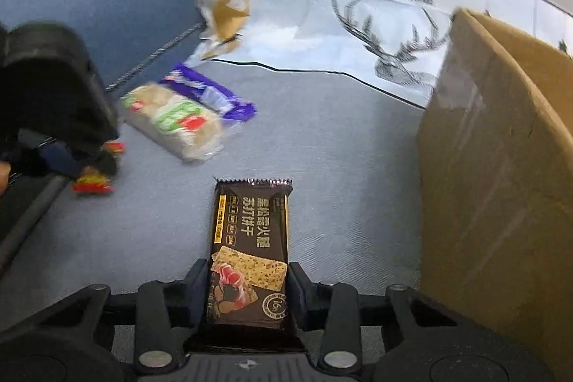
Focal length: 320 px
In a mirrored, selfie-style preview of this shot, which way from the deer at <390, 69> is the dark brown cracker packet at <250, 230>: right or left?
right
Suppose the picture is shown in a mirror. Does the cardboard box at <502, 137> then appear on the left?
yes
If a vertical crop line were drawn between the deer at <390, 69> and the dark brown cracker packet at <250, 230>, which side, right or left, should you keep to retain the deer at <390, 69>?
right
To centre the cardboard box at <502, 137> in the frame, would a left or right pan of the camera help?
right
